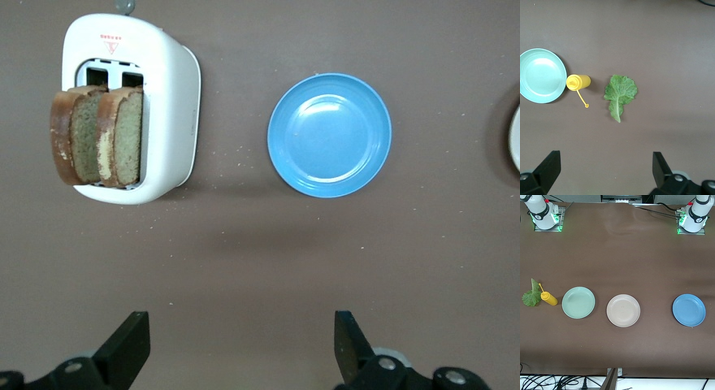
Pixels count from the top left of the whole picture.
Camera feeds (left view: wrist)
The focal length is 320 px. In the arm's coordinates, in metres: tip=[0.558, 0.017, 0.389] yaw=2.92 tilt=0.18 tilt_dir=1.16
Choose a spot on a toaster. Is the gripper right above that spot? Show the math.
Toaster: at (163, 98)
Spot straight below the gripper: (264, 174)
Offset right in the image ≈ -0.113 m
Offset up in the image ≈ 0.122 m
Image right, in the arm's axes = (cos(yaw), sin(yaw)) = (cos(2.92), sin(2.92)) = (-0.976, 0.220)
Image up, in the arm's axes = (-sin(yaw), cos(yaw)) = (-0.220, -0.976)
Move = offset right × image right + offset up × image up = -0.113 × (-0.976, 0.220) + 0.122 × (-0.220, -0.976) = (0.083, -0.144) m
Goal = tip + move = (0.558, 0.017) + (0.083, -0.144) = (0.641, -0.127) m
Distance to move = √(0.083² + (-0.144)²) = 0.166 m
Lined up (within 0.02 m)? 0.166 ≥ 0.02, so no
